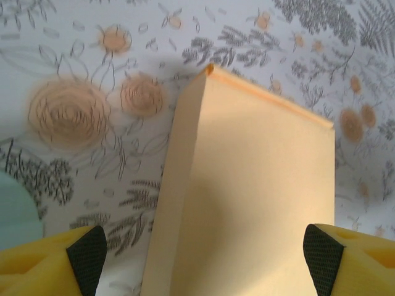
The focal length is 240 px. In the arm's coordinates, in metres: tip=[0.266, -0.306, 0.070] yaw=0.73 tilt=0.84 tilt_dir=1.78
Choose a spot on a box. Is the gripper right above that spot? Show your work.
Box: pixel (253, 203)
Going straight down, the gripper lands at: (189, 233)
Offset right in the picture ~ 0.035 m
Offset up in the picture ~ 0.013 m
Picture right, in the arm's axes = (cos(yaw), sin(yaw)) = (cos(0.73), sin(0.73)) = (0.745, 0.667)
Picture up, in the arm's axes = (-sin(yaw), cos(yaw)) = (-0.667, 0.745)
Move = offset right * picture right + offset up * picture up = 0.035 * (0.745, 0.667) + 0.013 * (-0.667, 0.745) = (0.017, 0.033) m
New position = tip + move = (0.266, -0.306) + (0.017, 0.033) = (0.283, -0.273) m
Length of the move = sqrt(0.017**2 + 0.033**2) = 0.037 m
Lined up (within 0.02 m)? 0.037 >= 0.02, so no
